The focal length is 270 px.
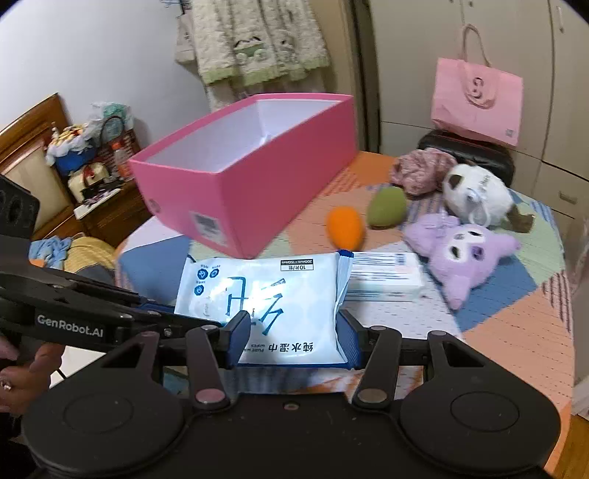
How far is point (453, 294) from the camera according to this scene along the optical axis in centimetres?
19.7

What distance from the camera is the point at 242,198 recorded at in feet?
0.824

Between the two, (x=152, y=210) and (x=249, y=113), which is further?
(x=249, y=113)

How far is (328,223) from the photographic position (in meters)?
0.281

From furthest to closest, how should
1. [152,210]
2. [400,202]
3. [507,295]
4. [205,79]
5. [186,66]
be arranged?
[186,66] > [205,79] > [152,210] > [400,202] > [507,295]

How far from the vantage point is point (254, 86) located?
0.947 m

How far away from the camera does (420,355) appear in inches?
3.27

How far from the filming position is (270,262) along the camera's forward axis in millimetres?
168

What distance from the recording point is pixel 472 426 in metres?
0.039

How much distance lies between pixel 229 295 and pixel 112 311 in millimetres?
72

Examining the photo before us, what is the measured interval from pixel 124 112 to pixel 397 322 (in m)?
1.392

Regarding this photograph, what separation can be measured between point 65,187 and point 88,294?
3.864 ft

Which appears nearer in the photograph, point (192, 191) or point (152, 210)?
point (192, 191)

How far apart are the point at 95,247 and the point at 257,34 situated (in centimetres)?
99.7

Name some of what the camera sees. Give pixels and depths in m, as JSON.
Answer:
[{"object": "quilted bed", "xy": [515, 332], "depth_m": 0.174}, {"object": "open pink cardboard box", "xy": [258, 191], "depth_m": 0.266}]

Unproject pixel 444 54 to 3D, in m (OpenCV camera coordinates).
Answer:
(0.543, -0.709, 0.655)

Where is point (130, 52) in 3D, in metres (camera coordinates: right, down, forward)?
(-0.809, -1.025, 0.918)

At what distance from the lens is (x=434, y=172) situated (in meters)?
0.294
